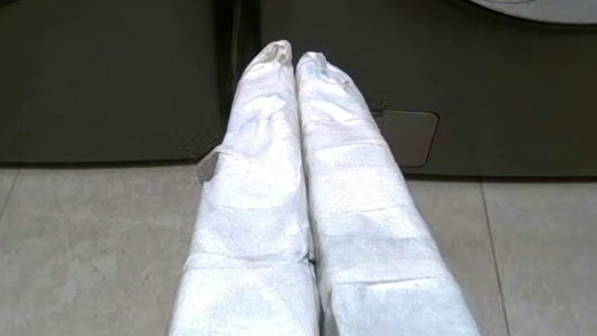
Input: Does the camera see the spot at (52, 167) at a greater distance than the spot at (183, 34)?
1: Yes
2: No
Output: 1
Input: Need the closer of the spot at (81, 19) and the spot at (417, 129) to the camera.
1: the spot at (81, 19)
2: the spot at (417, 129)
Output: 1
Input: Depth to the spot at (75, 54), please.
1: 1162 millimetres
2: 750 millimetres
Output: 2
